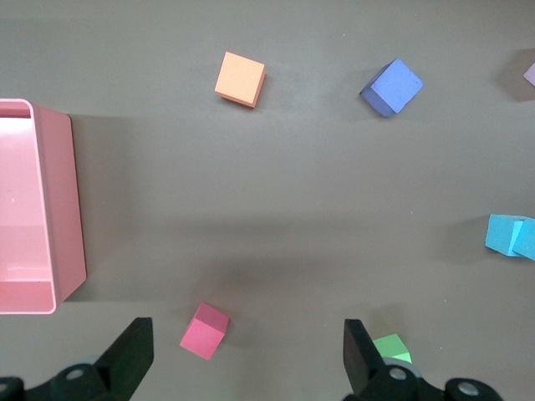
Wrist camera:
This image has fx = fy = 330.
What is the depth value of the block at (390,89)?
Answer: Approximately 48.5 cm.
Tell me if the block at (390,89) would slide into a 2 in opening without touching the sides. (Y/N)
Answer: N.
